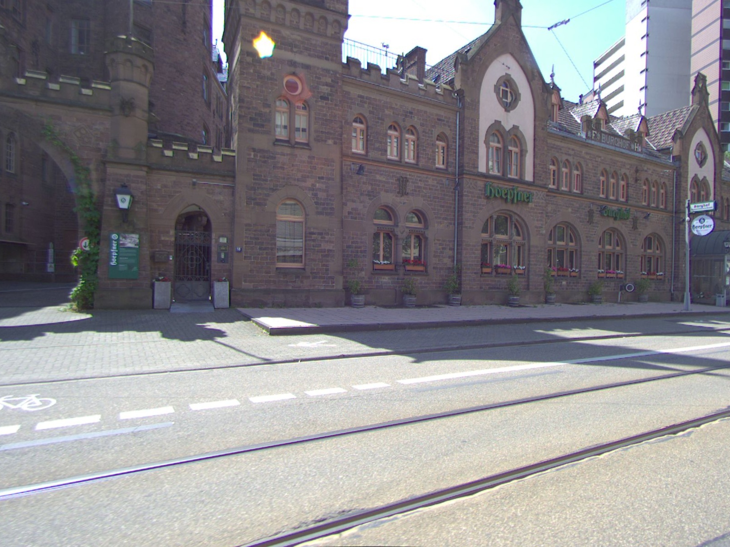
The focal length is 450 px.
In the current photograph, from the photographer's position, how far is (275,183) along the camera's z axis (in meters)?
14.7

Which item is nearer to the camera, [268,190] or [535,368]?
[535,368]

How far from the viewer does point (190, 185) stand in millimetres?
14006

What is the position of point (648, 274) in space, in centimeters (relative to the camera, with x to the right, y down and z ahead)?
(1688, 7, 2642)

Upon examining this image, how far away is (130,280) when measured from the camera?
513 inches

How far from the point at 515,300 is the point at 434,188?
610cm

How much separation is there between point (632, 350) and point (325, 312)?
25.3 ft

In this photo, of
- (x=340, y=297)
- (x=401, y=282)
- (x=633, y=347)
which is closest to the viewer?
(x=633, y=347)

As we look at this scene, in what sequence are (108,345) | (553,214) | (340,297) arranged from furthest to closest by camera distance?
(553,214) > (340,297) > (108,345)

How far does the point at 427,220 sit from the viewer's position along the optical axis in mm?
18011

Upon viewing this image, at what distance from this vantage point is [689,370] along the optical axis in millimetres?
7321

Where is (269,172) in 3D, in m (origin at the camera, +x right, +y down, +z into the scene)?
(-3.08, -3.13, 14.61)

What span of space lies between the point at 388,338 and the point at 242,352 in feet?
12.1

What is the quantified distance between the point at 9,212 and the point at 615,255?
32333mm

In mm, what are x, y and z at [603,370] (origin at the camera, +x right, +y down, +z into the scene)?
(3824, 1493, 7125)

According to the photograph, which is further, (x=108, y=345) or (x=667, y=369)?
(x=108, y=345)

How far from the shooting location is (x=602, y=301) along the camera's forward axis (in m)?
21.1

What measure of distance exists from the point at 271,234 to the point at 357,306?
11.8ft

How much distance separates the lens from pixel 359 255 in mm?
16448

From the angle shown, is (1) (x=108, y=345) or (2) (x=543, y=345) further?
(2) (x=543, y=345)

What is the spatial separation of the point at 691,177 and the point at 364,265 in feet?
78.8

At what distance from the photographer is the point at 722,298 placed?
87.7 ft

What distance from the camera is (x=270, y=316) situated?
1171cm
